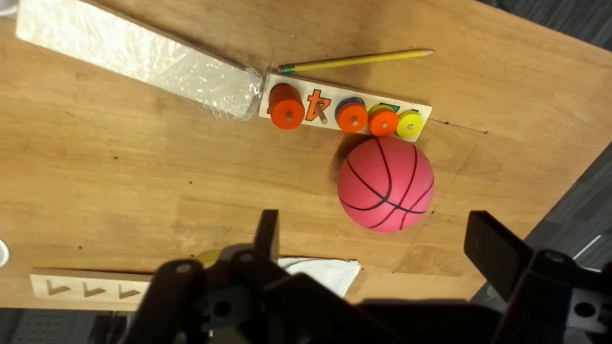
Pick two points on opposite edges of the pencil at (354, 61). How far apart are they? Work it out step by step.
Real size ~ 18.0 cm
Edge pixels: (278, 70), (432, 52)
Size in the image = sqrt((432 - 278)**2 + (70 - 52)**2) = 155 px
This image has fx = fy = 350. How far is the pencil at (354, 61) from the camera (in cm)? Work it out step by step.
Depth = focal length * real size / size in the image = 350 * 18.0 / 155 = 40.6 cm
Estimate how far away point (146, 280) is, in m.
0.526
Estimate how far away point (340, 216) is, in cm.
54.5
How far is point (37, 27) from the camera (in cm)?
29.8
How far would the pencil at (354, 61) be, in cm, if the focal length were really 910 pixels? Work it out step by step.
Depth = focal length * real size / size in the image = 910 * 18.0 / 155 = 105.7 cm
